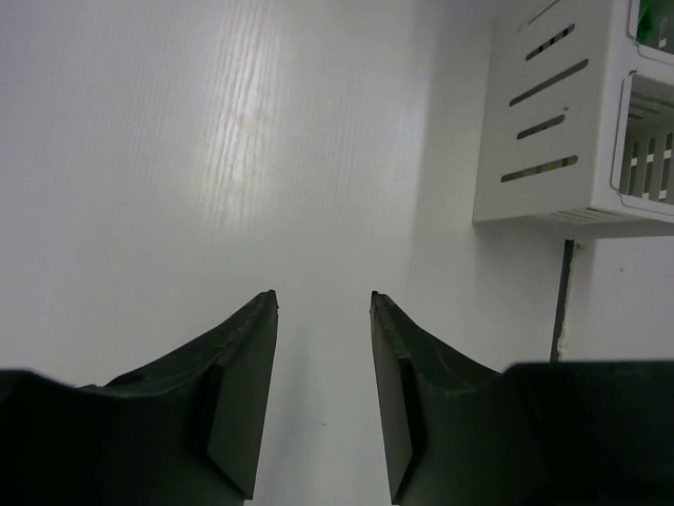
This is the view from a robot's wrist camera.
Q: I'm wondering how far the point at (186, 413) is from the point at (335, 119). Use millimetres. Roughly is fine. Format: JSON
A: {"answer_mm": 296}
Q: From where this photo was taken, how far away is the point at (283, 402), in millimetres? Roughly is fine. Format: JSON
A: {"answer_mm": 321}
Q: Ranking the point at (625, 46) and the point at (113, 249) by distance from the camera, which comes out farther? Format: JSON
A: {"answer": "point at (113, 249)"}
Q: Has the point at (186, 413) got more than 100 millimeters of space between it and the camera? Format: JSON
A: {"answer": false}
Q: Quick one: depth of the point at (617, 464), in millimetres? Roughly is fine. Format: JSON
A: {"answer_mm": 30}
